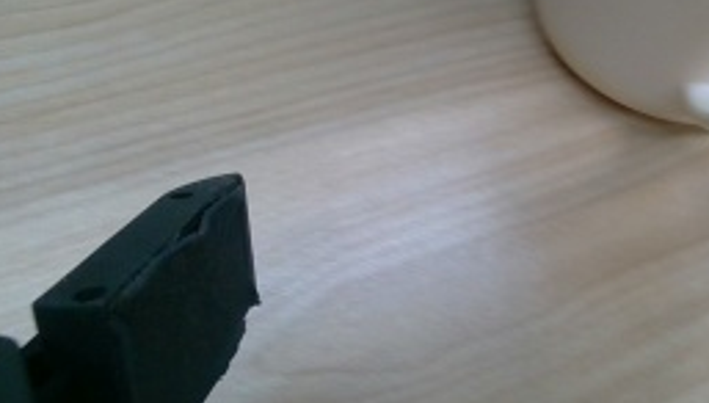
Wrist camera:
What distance is the surface at (144, 48) from the camera at?

169 mm

what's the real distance the surface at (622, 357) to the surface at (398, 191)

63 mm

how far away is the surface at (280, 166) from the camera in this shot

149 mm

The surface at (542, 86) is further than the surface at (155, 227) by how much?

82 mm

depth of the surface at (622, 357)

124 mm

Are the camera and the surface at (398, 191) separated by more than 200 mm? Answer yes or no.

No

Less than 100 mm between the lens and the surface at (291, 227)? Answer yes or no.

No

